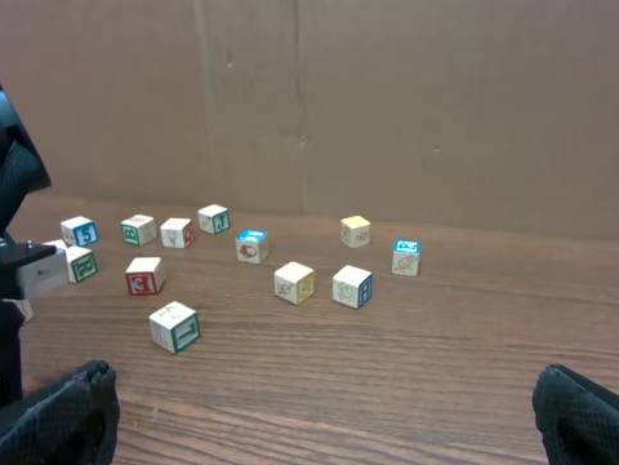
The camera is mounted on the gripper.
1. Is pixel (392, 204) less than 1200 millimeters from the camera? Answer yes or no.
Yes
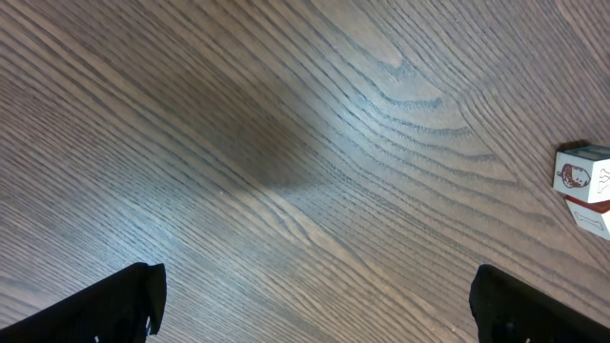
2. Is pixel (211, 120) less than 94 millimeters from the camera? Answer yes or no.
No
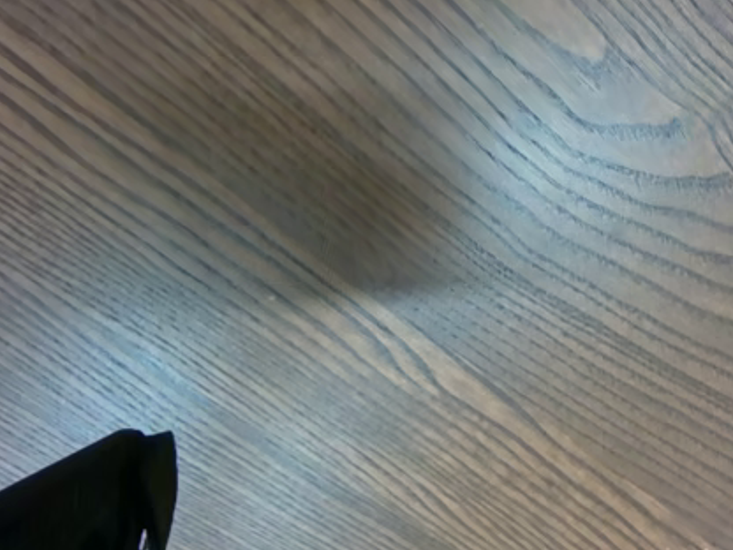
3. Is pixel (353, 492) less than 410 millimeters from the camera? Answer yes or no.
Yes
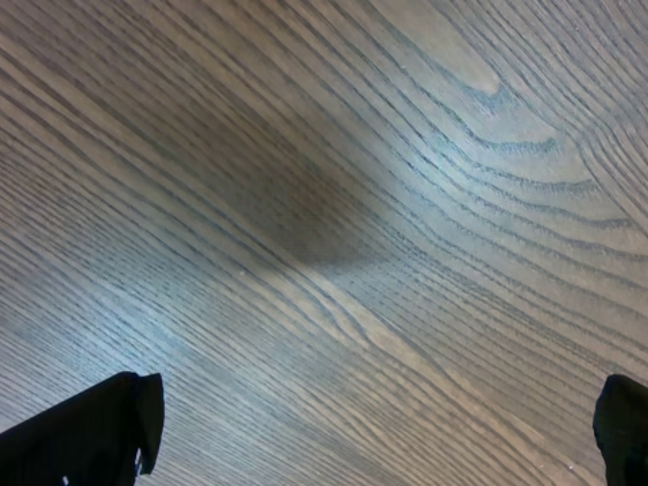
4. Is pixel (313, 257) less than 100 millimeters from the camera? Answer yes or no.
No
